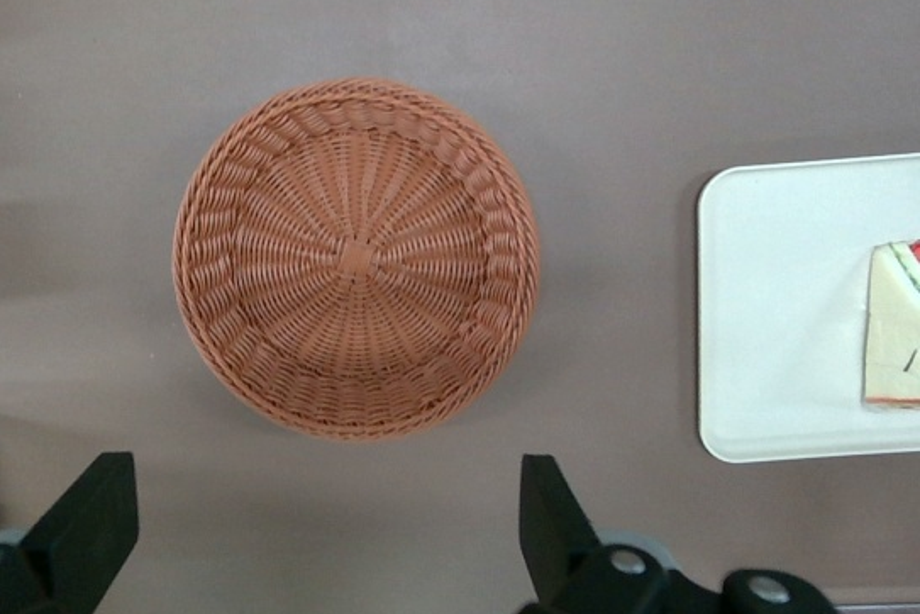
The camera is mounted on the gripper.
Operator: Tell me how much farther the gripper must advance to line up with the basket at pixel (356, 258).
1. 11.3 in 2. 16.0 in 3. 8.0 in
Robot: 2
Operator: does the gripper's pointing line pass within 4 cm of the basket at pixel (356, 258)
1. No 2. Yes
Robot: 2
